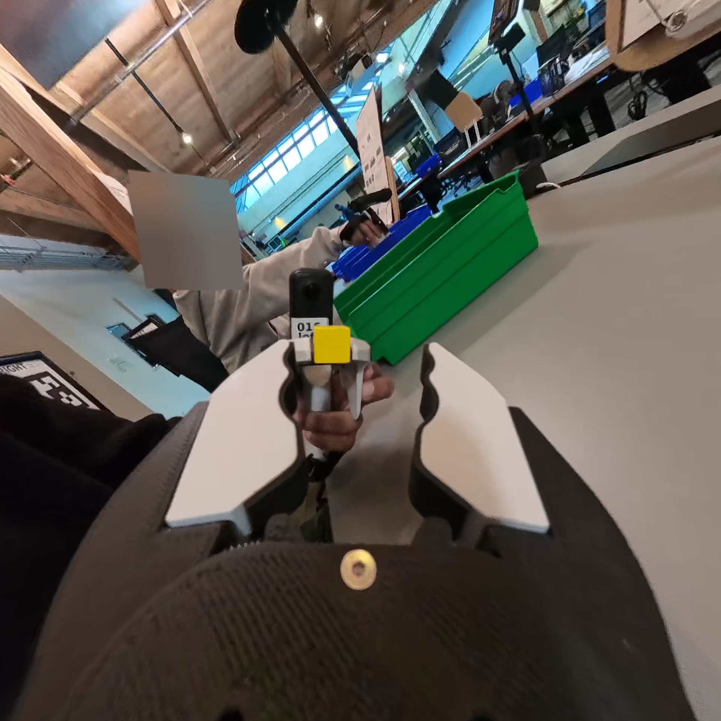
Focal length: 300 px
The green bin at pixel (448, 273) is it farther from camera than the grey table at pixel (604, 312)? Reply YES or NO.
YES
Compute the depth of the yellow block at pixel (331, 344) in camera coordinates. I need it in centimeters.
16.8 cm
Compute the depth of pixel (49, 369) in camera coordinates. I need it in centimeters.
89.9 cm
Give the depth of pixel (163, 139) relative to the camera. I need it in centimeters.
430.9 cm
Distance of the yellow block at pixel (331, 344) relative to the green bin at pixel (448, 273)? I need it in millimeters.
287 mm
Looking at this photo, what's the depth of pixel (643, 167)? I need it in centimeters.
39.6 cm
